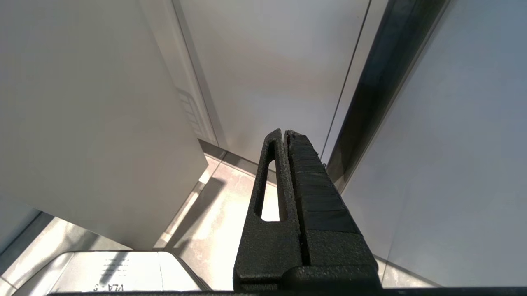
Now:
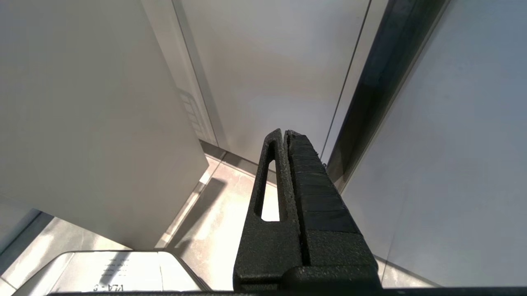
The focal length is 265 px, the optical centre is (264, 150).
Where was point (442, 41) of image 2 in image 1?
[442, 42]
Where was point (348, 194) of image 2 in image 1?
[348, 194]
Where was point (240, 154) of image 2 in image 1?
[239, 154]
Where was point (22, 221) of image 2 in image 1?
[22, 221]
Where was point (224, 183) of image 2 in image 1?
[223, 183]
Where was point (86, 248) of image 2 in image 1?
[86, 248]
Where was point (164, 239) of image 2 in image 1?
[164, 239]
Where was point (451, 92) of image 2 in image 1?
[451, 92]
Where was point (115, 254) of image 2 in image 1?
[115, 254]
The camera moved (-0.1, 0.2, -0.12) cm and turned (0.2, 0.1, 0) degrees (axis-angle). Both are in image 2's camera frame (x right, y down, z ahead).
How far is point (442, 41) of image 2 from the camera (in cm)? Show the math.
Same point in image 1: (442, 42)
Lens distortion: small
With the camera's turn undone = (442, 42) rotated by (-0.2, -0.1, 0) degrees = (441, 43)
Parallax in y = 43 − 41 = 2 px, too small to triangulate
Depth by eye ≈ 22.0 cm
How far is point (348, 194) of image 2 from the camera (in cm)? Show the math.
Same point in image 1: (348, 194)
Lens distortion: small
With the camera's turn undone = (348, 194) rotated by (-0.2, -0.1, 0) degrees = (348, 195)
Parallax in y = 195 − 194 = 1 px, too small to triangulate
Depth by eye ≈ 50.2 cm
